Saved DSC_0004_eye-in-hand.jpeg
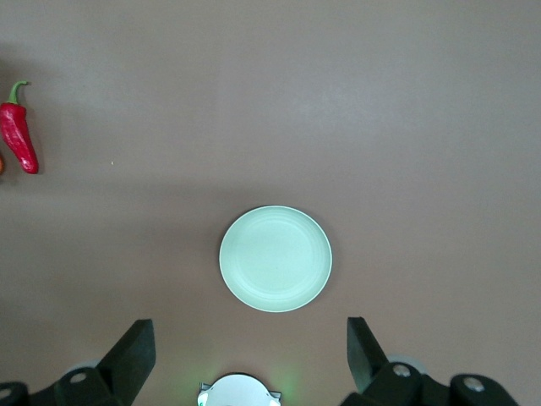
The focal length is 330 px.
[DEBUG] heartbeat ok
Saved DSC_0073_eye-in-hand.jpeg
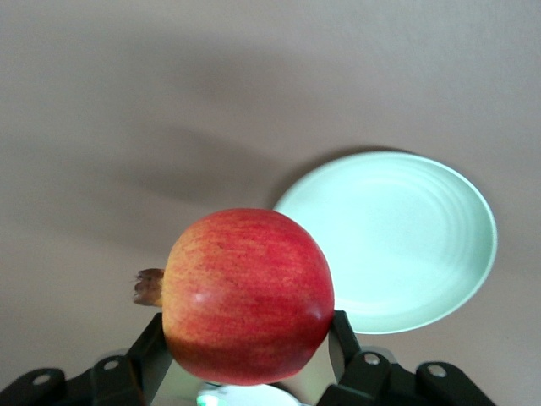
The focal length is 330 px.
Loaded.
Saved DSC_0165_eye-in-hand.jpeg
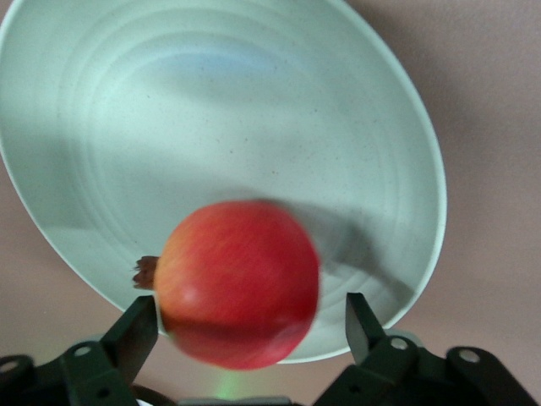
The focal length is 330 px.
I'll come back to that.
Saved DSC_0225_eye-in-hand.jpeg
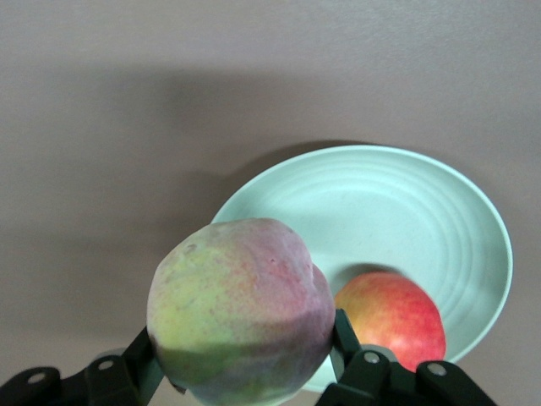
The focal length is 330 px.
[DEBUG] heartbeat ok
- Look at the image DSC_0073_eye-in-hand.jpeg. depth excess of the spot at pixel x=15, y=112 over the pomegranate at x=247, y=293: 20.7 cm.
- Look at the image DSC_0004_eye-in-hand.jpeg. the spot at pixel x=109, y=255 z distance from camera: 68.4 cm.
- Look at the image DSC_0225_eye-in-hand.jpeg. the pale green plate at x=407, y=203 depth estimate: 22.2 cm.
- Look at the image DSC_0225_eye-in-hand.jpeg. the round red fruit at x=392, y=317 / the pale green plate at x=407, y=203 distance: 7.6 cm.
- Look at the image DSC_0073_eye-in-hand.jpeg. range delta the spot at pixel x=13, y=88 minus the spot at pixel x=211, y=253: 18.8 cm.
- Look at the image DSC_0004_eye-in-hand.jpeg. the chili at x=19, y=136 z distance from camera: 60.6 cm.
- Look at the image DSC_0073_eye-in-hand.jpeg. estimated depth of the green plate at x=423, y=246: 33.0 cm.
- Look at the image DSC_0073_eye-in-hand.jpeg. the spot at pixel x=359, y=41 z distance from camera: 25.6 cm.
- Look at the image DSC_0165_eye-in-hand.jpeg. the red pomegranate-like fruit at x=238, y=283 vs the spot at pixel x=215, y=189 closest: The red pomegranate-like fruit at x=238, y=283.
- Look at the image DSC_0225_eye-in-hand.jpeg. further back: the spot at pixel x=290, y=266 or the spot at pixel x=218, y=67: The spot at pixel x=218, y=67.
